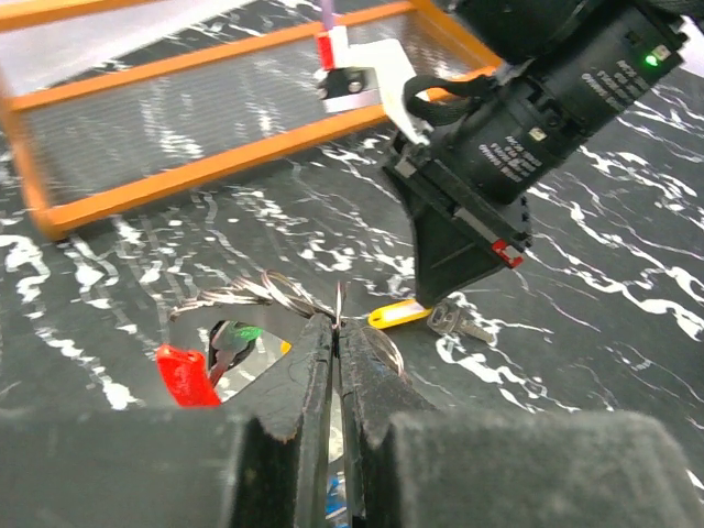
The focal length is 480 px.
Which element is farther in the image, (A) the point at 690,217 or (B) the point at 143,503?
(A) the point at 690,217

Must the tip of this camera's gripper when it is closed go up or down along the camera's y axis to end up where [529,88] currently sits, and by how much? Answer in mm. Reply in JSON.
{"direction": "up", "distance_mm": 106}

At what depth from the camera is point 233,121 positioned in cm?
48.0

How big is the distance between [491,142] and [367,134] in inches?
10.04

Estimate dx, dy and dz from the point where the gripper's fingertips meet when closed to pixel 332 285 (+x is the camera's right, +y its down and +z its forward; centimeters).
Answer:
(-1.0, -0.2, 23.2)

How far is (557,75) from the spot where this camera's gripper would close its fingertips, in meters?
0.167

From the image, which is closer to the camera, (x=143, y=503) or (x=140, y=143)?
(x=143, y=503)

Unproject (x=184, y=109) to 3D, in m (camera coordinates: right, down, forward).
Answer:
(-0.173, -0.159, 0.486)

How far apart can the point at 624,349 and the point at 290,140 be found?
0.328 metres

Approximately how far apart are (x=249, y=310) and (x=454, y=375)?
0.735 feet

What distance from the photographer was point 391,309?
0.356m

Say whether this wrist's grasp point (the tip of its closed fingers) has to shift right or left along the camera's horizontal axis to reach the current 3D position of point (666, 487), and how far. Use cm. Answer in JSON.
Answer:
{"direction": "right", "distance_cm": 2.6}

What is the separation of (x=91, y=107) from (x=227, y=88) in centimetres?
13.7

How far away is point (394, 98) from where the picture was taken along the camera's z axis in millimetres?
261

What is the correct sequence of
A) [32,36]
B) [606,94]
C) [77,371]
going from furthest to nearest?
[32,36], [77,371], [606,94]

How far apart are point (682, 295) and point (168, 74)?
536 millimetres

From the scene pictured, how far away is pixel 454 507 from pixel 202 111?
0.513 meters

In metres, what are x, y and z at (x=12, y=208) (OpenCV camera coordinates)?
(-0.293, -0.048, 0.400)

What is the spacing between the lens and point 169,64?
50.8 cm

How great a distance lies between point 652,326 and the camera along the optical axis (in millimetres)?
376

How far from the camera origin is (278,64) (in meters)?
0.541

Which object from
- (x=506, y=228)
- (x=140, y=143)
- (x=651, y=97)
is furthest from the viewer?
(x=651, y=97)

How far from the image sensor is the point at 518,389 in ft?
1.105

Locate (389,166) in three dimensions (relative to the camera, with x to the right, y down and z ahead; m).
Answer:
(0.022, -0.056, 0.273)

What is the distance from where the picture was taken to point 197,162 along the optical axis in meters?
0.441

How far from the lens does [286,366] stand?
0.099 m

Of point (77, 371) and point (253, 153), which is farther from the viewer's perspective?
point (253, 153)
